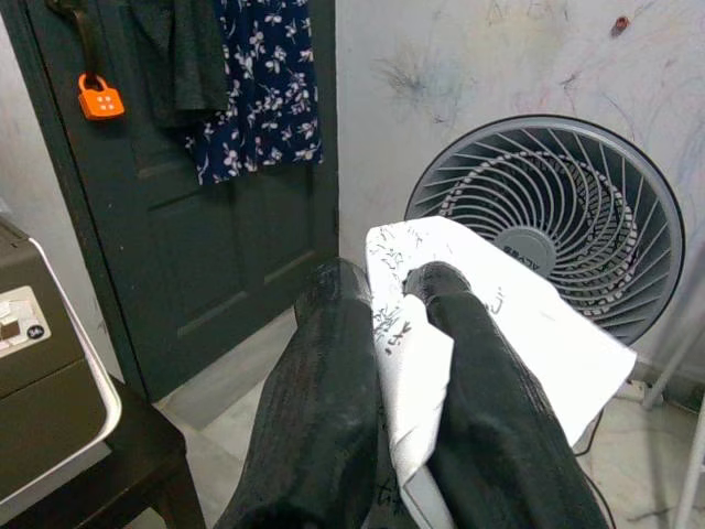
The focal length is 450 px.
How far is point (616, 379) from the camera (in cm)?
9.8
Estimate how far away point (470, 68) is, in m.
1.17
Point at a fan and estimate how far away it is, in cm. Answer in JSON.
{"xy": [552, 187], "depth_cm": 44.7}
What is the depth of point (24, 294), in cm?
39.9
